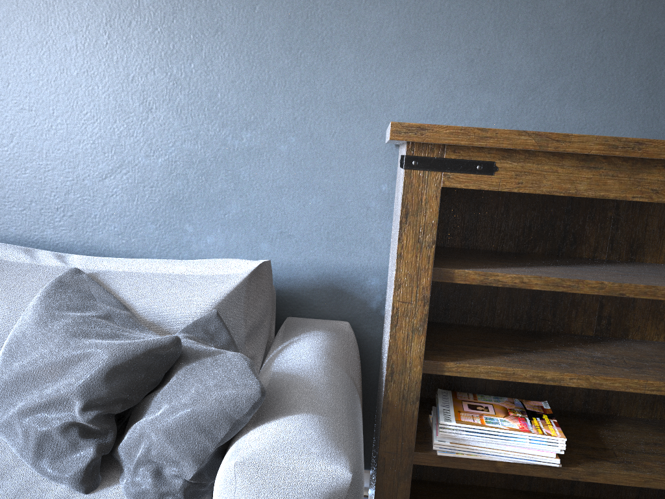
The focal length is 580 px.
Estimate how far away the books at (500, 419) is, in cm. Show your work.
Endpoints: (437, 413), (560, 427)
Physical span ≈ 33.0 cm
Span in the image = √((560 - 437)² + (427 - 413)²) = 124 px
Depth = focal length × physical span / span in the image = 580 × 33.0 / 124 = 154.4 cm
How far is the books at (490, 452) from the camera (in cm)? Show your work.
Endpoints: (430, 417), (558, 467)
Physical span ≈ 36.7 cm
Span in the image = √((558 - 430)² + (467 - 417)²) = 137 px
Depth = focal length × physical span / span in the image = 580 × 36.7 / 137 = 155.4 cm
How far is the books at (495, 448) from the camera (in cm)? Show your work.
Endpoints: (430, 416), (559, 465)
Physical span ≈ 36.6 cm
Span in the image = √((559 - 430)² + (465 - 416)²) = 138 px
Depth = focal length × physical span / span in the image = 580 × 36.6 / 138 = 153.8 cm
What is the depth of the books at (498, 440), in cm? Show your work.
Endpoints: (436, 434), (563, 450)
Physical span ≈ 34.2 cm
Span in the image = √((563 - 436)² + (450 - 434)²) = 128 px
Depth = focal length × physical span / span in the image = 580 × 34.2 / 128 = 155.0 cm
